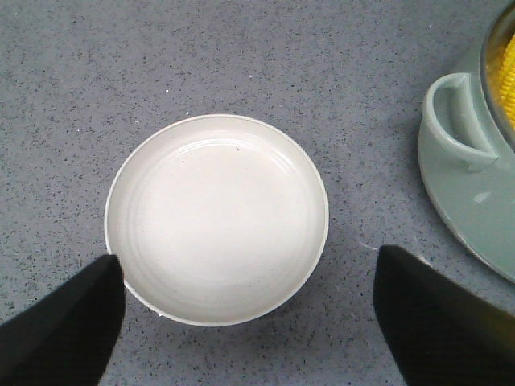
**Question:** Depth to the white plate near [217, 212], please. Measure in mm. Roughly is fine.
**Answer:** 368

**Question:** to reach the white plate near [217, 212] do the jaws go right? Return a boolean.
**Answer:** False

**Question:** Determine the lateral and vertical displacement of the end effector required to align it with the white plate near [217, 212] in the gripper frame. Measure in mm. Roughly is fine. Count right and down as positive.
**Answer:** (-23, 94)

